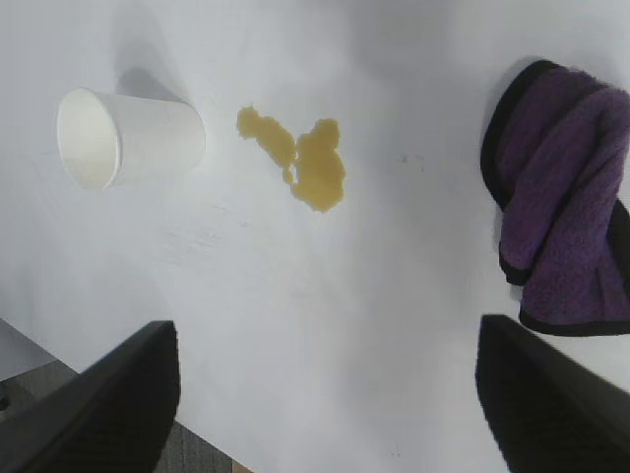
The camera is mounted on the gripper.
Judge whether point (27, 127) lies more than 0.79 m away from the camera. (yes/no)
no

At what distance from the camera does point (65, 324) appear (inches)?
Approximately 21.3 in.

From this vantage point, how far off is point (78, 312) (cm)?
I'd say 52.1 cm.

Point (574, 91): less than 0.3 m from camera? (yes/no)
yes

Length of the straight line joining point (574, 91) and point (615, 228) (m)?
Best guess: 0.058 m.

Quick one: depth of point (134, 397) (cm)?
It's 9.6 cm away.

